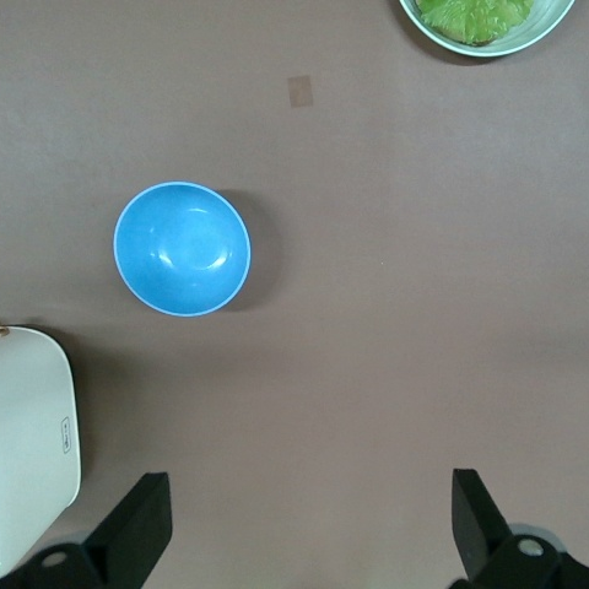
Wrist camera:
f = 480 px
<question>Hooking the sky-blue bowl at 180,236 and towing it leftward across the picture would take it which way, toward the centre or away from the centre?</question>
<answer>Away from the centre</answer>
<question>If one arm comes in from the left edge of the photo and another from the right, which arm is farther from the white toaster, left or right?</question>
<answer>Right</answer>
